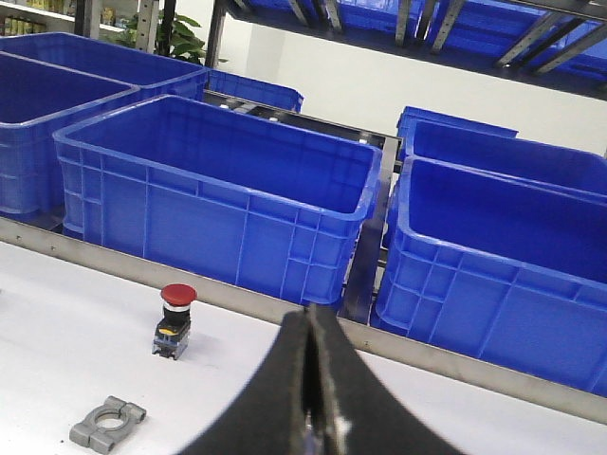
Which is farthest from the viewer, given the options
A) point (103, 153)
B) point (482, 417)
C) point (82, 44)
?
point (82, 44)

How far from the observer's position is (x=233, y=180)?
91.9 cm

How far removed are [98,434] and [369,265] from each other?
47.1cm

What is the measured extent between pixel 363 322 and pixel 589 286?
0.873 ft

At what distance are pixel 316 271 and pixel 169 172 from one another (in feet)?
0.749

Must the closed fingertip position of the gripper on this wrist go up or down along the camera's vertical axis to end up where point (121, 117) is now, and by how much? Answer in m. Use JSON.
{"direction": "up", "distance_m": 0.193}

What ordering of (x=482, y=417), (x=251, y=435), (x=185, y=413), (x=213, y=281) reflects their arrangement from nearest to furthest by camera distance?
(x=251, y=435) → (x=185, y=413) → (x=482, y=417) → (x=213, y=281)

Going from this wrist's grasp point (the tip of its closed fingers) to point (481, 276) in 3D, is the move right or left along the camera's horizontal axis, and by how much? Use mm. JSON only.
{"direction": "right", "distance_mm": 211}

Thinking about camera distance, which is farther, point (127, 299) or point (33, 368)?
point (127, 299)

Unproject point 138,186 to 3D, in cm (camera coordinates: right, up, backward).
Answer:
(-21.3, 4.0, -61.8)

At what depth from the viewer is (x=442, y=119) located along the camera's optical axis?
1757 mm

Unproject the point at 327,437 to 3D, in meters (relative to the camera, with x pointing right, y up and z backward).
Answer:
(0.004, -0.033, -0.070)

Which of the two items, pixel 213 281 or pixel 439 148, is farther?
pixel 439 148

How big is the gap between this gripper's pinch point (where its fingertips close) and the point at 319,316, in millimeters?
13

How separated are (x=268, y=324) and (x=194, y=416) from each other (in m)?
0.195

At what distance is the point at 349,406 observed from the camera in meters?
0.073

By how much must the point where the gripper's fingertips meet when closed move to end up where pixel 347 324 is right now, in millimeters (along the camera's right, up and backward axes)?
(59, -112, -505)

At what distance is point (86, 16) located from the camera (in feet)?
4.614

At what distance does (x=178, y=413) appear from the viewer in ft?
1.492

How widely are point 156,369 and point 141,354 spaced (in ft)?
0.096

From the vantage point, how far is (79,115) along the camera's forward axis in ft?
2.406

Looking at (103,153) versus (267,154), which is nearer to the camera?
(103,153)

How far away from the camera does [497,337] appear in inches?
23.19

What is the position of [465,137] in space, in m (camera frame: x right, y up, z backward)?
(0.389, 0.187, -1.110)

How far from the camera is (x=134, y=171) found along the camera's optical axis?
1.998ft

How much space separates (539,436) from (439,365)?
131mm

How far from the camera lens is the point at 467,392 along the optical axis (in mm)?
586
